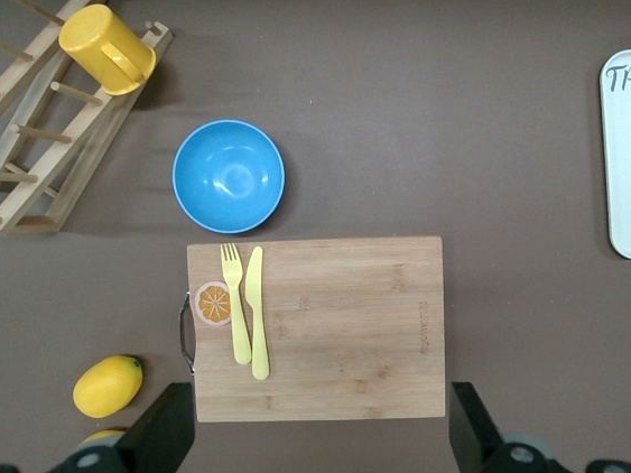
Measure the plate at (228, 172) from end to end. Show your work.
Real size ≈ 13.4 cm
Opposite edges: (228, 120), (228, 232)
Size in pixels = 232 − 120 = 112 px
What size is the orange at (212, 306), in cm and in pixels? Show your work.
Real size ≈ 5.6 cm
Opposite edges: (212, 281), (212, 324)
Size in pixels = 324 − 281 = 43 px
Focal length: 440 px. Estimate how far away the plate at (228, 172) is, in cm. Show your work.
Depth = focal length × real size / size in pixels = 440 × 13.4 / 112 = 52.6 cm
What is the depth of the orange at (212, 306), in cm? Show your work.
Depth = focal length × real size / size in pixels = 440 × 5.6 / 43 = 57.3 cm
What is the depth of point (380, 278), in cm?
55.6
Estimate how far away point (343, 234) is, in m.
0.568
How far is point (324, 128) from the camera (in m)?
0.562
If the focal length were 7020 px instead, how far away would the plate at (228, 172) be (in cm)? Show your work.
Depth = focal length × real size / size in pixels = 7020 × 13.4 / 112 = 839.9 cm
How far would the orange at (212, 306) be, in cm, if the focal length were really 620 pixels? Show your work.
Depth = focal length × real size / size in pixels = 620 × 5.6 / 43 = 80.7 cm
